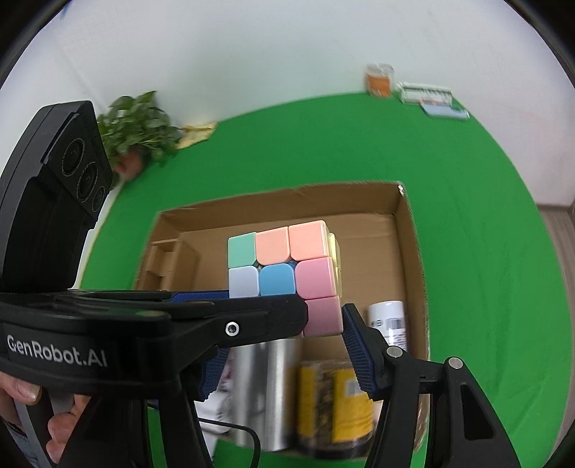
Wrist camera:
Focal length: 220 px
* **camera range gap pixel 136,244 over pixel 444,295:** 0.28m
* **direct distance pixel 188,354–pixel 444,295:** 0.35m
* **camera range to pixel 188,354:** 0.05m
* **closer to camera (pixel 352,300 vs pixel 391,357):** Pixel 391,357
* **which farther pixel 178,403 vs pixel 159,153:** Pixel 159,153
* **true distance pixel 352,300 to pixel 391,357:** 0.24m
